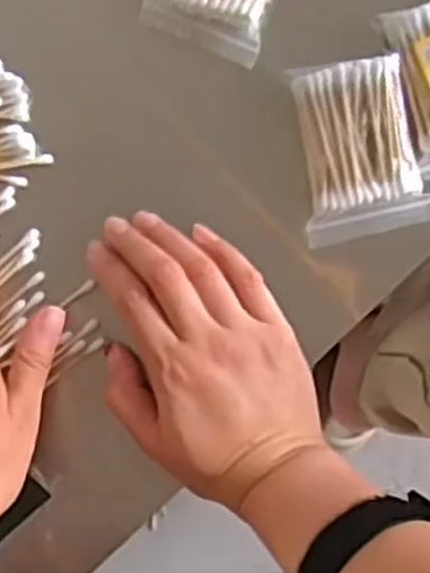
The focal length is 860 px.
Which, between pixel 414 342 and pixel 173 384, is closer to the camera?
pixel 173 384

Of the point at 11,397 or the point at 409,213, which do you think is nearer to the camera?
the point at 11,397

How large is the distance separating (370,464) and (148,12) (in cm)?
60.2

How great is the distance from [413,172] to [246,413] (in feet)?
0.496

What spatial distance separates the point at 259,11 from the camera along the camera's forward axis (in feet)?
1.500

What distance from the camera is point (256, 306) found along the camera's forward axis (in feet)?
1.460

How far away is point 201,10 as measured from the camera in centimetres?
45.9

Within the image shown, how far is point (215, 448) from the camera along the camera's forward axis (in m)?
0.427

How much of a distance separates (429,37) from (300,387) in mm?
189

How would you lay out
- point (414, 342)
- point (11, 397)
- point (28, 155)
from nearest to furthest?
point (11, 397) < point (28, 155) < point (414, 342)

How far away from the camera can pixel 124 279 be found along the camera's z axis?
0.440 meters

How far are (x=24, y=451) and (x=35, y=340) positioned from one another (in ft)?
0.184

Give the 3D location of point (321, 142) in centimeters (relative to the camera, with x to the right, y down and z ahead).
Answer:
(5.4, -7.4, 45.5)

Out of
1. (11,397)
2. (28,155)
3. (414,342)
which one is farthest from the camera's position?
(414,342)

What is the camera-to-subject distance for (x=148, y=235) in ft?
1.477

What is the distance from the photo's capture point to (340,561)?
0.362 meters

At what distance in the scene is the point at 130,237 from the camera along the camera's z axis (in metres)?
0.444

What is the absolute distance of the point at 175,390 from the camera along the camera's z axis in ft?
1.397

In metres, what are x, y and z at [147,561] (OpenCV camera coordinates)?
(-0.072, 0.292, 0.903)

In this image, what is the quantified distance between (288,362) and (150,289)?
0.264 feet

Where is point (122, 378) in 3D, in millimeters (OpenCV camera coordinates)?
(-48, 48, 442)

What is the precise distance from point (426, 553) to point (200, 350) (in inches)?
5.64
